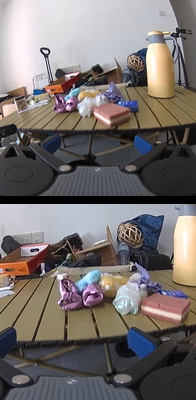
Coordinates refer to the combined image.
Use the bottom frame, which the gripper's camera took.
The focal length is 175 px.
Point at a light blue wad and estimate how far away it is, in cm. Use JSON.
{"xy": [88, 279], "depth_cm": 44.7}
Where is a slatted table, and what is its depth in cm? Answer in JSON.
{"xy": [31, 313], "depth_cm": 42.9}
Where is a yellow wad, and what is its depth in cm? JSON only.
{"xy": [112, 282], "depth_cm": 44.0}
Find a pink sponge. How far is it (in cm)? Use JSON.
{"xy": [165, 308], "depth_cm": 32.1}
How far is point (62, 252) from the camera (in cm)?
120.8
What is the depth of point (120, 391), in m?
0.052
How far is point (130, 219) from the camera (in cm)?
129.7
